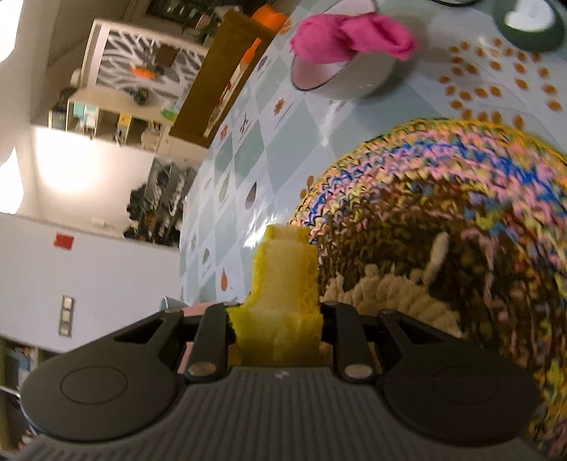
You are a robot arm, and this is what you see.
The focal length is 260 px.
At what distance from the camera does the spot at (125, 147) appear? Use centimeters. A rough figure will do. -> 238
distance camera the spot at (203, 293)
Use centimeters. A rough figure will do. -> 50
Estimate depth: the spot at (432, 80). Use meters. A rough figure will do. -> 0.16
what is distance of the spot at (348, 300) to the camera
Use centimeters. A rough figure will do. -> 18
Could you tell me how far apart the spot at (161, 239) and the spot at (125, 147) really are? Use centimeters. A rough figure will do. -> 133
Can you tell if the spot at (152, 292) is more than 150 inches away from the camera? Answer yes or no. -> No.
